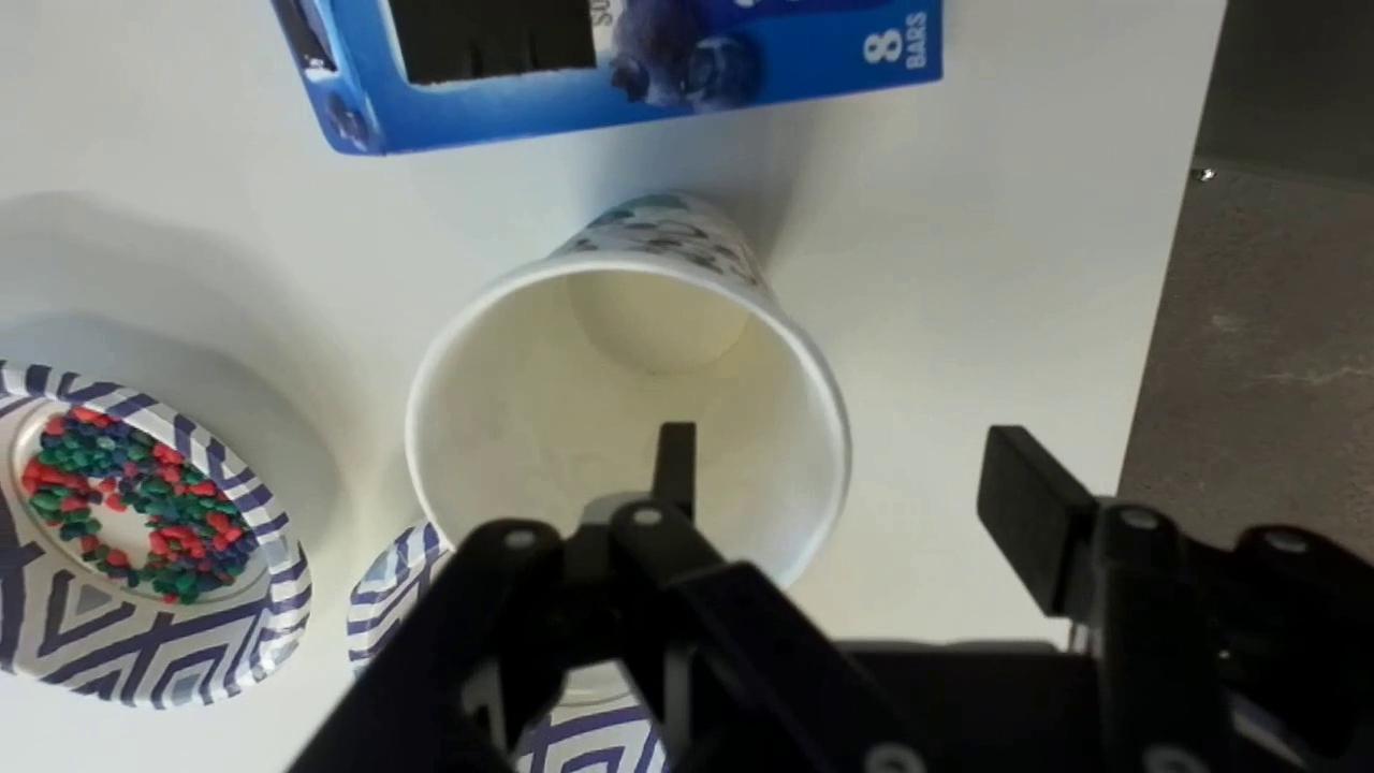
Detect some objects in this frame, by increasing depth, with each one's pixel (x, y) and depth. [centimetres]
1. blue snack bar box: [379, 76], 19.4 cm
2. white paper cup: [549, 396], 22.0 cm
3. blue patterned paper bowl: [63, 623], 31.1 cm

